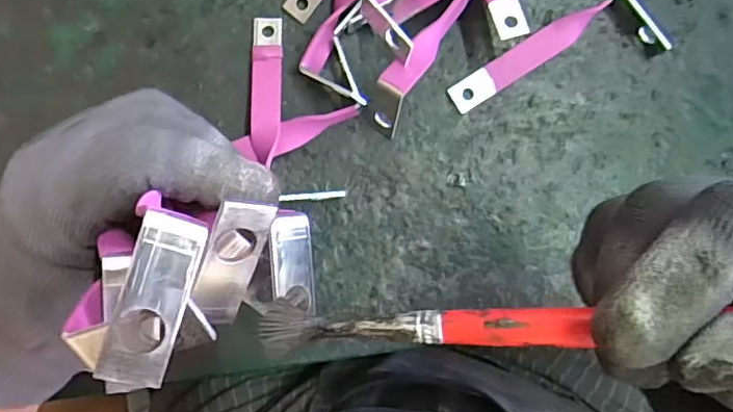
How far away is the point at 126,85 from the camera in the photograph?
1.051 feet

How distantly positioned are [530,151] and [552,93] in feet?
0.111

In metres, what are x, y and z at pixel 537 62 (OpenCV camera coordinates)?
(0.091, -0.077, 0.323)

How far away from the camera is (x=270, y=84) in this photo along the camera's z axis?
31.4 cm

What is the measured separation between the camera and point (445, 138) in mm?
325

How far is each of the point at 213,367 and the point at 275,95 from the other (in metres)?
0.151

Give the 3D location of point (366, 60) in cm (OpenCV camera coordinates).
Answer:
(0.0, -8.0, 32.4)

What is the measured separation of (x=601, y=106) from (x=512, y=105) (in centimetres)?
4.8

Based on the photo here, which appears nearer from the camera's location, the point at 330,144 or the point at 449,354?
the point at 330,144

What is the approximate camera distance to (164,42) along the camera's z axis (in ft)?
1.057

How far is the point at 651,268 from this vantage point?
0.474 feet

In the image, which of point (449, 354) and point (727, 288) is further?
point (449, 354)

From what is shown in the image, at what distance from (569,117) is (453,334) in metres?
0.200

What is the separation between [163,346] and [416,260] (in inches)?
7.93

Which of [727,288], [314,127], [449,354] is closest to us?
[727,288]

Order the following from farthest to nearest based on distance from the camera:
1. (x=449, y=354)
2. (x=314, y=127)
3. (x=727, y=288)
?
1. (x=449, y=354)
2. (x=314, y=127)
3. (x=727, y=288)

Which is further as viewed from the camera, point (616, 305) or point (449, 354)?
point (449, 354)

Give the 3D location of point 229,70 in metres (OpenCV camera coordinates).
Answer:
(-0.076, -0.075, 0.321)

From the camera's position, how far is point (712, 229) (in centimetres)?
14.2

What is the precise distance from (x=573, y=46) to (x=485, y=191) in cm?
9.3

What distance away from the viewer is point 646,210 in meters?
0.162

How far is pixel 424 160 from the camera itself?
324 millimetres

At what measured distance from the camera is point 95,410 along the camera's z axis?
0.523 meters
